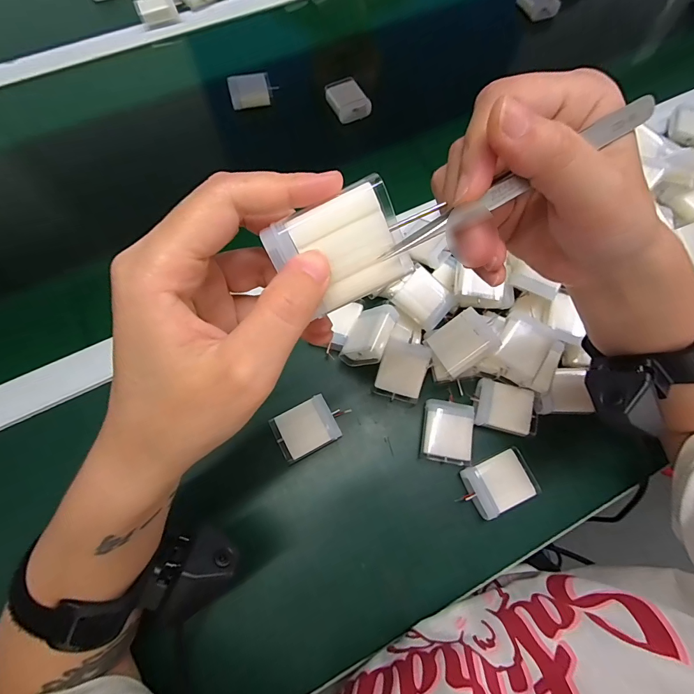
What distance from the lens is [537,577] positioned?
0.304 metres

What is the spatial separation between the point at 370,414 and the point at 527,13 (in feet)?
2.031

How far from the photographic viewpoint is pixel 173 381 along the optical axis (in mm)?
126

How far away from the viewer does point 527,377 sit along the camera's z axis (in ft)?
1.004

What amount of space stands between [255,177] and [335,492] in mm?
270

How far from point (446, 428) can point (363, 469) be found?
3.17 inches

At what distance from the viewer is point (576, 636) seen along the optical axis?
22.0 centimetres

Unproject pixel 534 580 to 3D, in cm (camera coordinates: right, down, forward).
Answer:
(15.0, 18.6, 30.0)

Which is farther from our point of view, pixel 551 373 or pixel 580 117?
pixel 551 373

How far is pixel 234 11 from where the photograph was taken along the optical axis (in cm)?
55.1

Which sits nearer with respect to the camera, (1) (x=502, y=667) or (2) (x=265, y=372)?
(2) (x=265, y=372)

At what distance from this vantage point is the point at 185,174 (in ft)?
4.139

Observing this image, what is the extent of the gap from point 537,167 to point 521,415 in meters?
0.250

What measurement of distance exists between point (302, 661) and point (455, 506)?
16.6 cm

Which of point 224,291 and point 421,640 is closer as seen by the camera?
point 224,291

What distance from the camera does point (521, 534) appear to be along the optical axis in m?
0.314

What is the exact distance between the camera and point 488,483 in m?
0.309

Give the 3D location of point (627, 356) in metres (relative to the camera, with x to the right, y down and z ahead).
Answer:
(0.184, 0.006, 0.247)

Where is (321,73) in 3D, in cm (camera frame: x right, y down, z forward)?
(-7.0, -74.1, 102.1)

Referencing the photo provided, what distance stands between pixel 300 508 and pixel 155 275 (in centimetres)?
25.3

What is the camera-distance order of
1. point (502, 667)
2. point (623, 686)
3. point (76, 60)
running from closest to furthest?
point (623, 686) → point (502, 667) → point (76, 60)

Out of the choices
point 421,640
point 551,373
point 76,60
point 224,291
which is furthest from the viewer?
point 76,60

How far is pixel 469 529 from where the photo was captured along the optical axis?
313 mm
